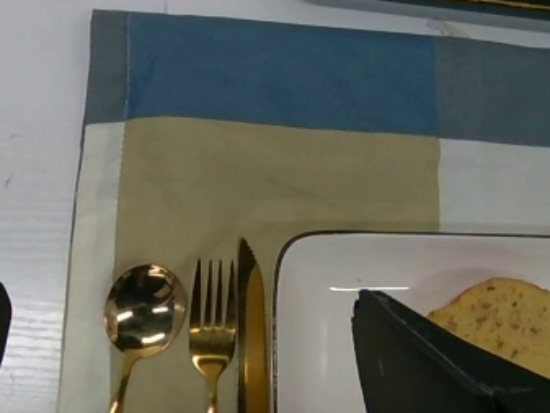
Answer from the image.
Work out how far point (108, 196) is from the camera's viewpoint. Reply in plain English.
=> The camera is 33.2 cm from point (108, 196).
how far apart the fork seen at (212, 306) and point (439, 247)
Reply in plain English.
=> Best guess: 12.1 cm.
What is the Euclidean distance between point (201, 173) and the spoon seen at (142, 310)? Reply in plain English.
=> ~8.0 cm
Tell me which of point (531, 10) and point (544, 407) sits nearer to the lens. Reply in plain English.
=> Should be point (544, 407).
